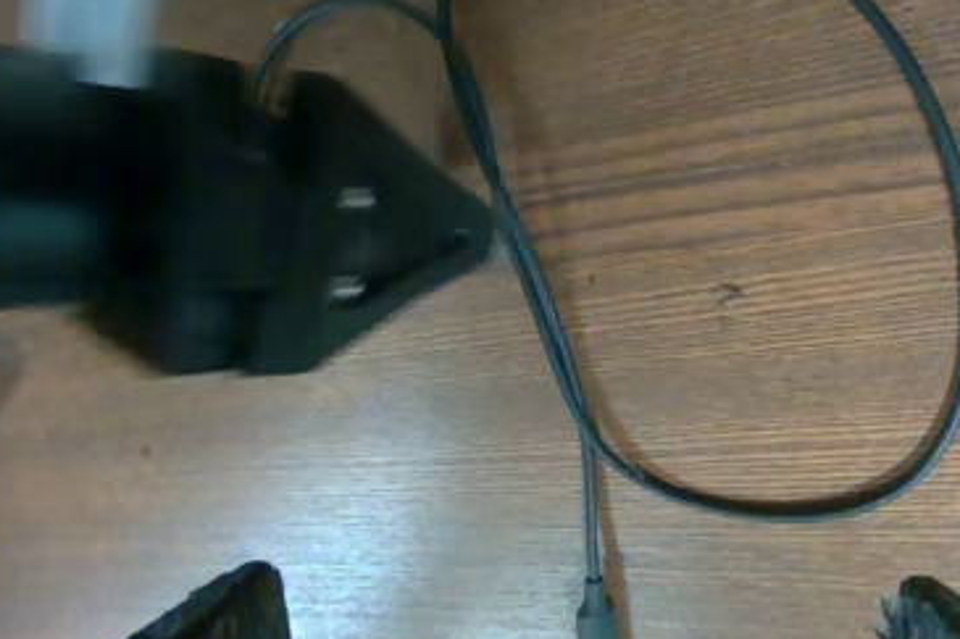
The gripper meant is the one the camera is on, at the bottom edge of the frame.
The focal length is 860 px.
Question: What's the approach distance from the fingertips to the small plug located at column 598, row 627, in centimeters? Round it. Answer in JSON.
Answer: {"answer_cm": 16}

